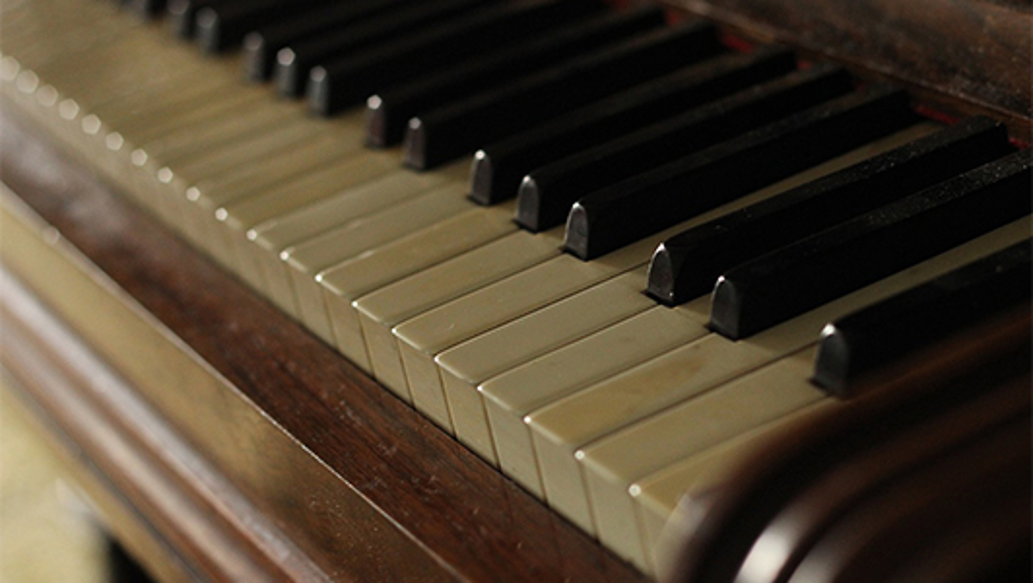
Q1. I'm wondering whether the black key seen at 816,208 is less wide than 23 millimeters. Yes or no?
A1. Yes.

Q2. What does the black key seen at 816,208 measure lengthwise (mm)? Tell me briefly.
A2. Estimated 89 millimeters.

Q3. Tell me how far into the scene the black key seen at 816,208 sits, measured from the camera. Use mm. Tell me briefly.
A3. About 477 millimeters from the camera.

